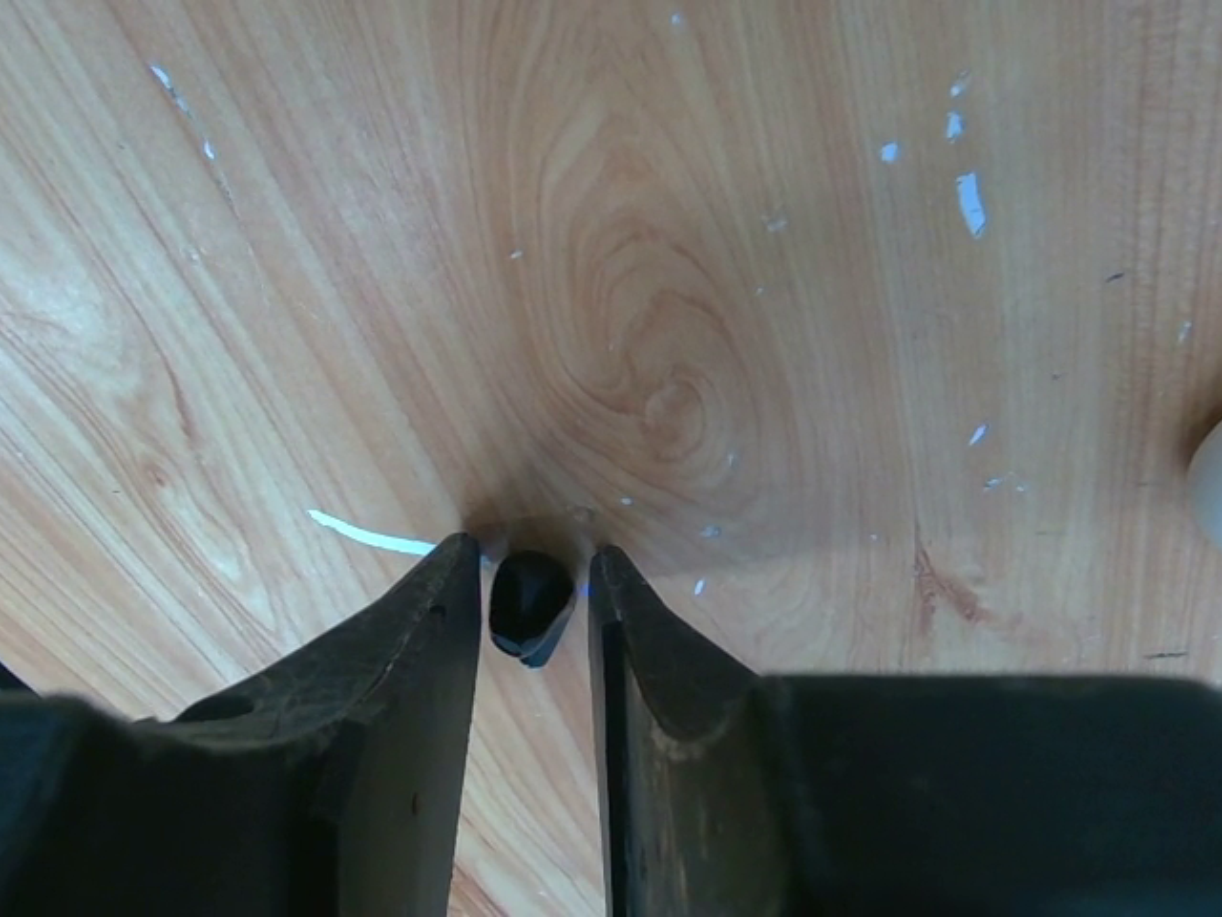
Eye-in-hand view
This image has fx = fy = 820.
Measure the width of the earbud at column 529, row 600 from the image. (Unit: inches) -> My estimate is 0.6 inches.
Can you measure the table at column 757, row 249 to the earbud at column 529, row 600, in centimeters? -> That's roughly 7.2 centimeters.
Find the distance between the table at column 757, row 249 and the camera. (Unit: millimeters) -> The table at column 757, row 249 sits about 110 millimeters away.
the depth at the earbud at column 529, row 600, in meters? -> Maybe 0.146 meters.
